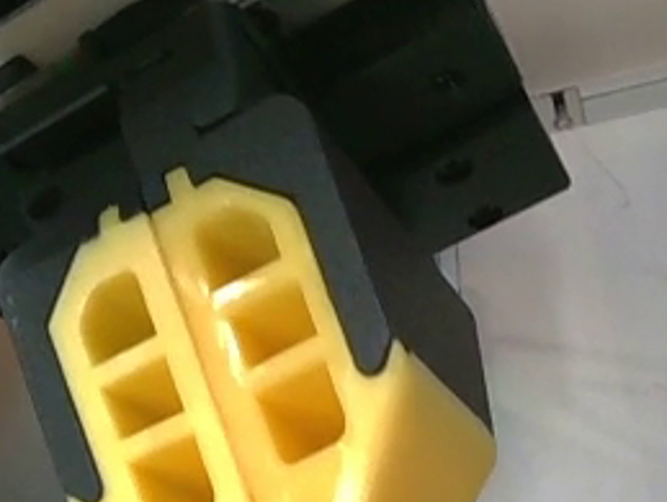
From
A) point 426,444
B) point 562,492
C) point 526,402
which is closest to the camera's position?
point 426,444

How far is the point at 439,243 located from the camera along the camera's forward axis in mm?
186

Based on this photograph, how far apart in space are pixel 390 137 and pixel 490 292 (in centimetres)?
40.9

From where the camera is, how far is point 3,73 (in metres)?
0.163

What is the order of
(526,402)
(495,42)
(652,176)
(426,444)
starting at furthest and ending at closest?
1. (652,176)
2. (526,402)
3. (495,42)
4. (426,444)

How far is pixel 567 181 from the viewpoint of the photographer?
179 millimetres

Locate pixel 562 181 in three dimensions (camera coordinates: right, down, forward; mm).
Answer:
(41, -12, 179)

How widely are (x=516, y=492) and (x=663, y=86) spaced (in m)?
0.329

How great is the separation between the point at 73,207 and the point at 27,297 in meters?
0.014

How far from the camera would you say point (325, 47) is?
16.0cm

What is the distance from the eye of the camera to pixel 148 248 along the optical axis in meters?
0.136

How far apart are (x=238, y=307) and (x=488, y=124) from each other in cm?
6.1

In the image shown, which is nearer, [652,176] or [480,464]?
[480,464]

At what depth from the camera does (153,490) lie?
0.131 metres

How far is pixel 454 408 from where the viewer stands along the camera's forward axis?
13.0cm

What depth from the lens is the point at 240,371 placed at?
128 mm

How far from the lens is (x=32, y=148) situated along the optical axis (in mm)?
152

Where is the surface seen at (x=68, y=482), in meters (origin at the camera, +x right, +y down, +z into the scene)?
(-0.035, 0.030, 0.133)

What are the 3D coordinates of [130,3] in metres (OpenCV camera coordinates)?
(-0.031, -0.037, 0.160)

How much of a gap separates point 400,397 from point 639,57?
0.667 metres

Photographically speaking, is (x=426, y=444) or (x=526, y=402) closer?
(x=426, y=444)

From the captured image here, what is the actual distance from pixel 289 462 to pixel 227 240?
3.1 centimetres

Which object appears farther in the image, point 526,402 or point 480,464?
point 526,402
